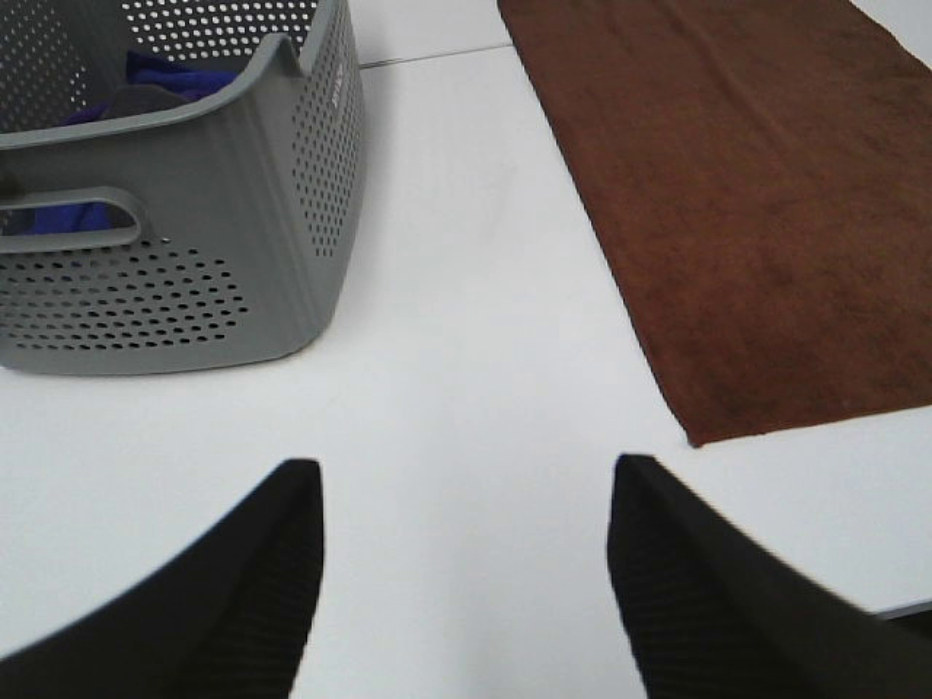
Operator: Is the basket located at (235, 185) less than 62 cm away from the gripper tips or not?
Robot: yes
